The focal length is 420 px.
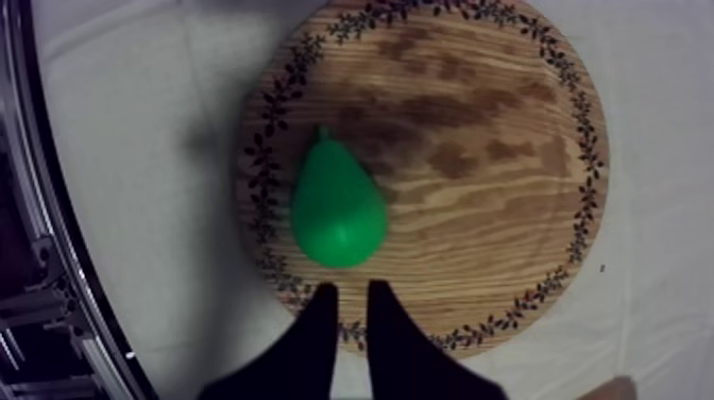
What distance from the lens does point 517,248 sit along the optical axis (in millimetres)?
323

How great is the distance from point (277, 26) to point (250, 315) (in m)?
0.214

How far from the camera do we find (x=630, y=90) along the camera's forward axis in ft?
1.026

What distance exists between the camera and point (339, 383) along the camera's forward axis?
12.89 inches

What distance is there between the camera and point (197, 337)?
300mm

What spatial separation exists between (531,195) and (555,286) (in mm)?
87

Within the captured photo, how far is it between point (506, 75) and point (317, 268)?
0.203 metres

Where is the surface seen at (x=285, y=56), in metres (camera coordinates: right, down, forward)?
(-0.056, -0.097, 0.261)

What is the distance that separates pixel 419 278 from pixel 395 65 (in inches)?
6.30

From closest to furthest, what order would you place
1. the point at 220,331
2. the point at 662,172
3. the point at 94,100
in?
the point at 94,100
the point at 220,331
the point at 662,172

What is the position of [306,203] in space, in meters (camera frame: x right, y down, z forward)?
(-0.037, 0.001, 0.245)

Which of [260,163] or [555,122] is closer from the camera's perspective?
[260,163]

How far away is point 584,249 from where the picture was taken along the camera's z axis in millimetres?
328

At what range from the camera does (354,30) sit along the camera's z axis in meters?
0.264

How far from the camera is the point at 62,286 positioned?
25.8cm

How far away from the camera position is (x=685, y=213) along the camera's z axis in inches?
14.08

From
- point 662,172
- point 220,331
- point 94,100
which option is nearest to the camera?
point 94,100

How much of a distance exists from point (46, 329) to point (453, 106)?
39.6 centimetres

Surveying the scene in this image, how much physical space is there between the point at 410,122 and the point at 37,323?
34.2 centimetres

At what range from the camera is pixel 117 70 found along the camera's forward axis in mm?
245

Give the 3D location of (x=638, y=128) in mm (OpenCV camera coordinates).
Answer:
(252, -69, 322)

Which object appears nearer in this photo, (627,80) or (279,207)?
(279,207)

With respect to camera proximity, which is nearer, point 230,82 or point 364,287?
point 230,82
